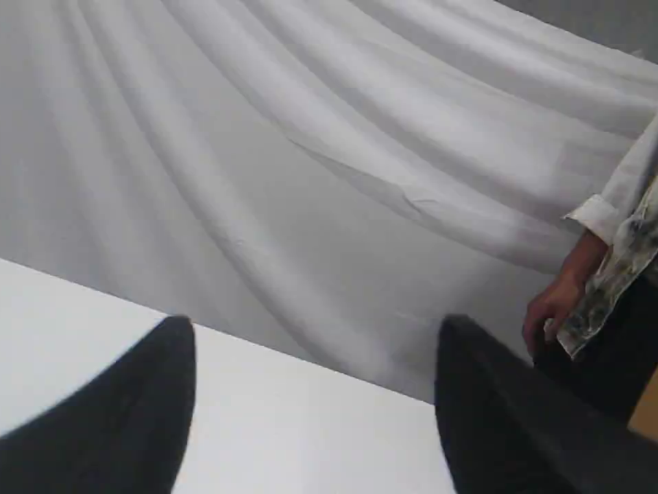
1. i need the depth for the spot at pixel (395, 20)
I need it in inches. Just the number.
39.1
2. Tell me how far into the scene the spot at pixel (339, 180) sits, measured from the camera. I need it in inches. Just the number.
41.5
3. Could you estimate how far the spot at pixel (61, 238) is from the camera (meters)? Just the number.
1.052
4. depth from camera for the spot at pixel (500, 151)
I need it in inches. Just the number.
40.7
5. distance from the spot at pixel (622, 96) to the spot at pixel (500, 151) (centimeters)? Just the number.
20.3
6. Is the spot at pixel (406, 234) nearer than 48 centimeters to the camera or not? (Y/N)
N
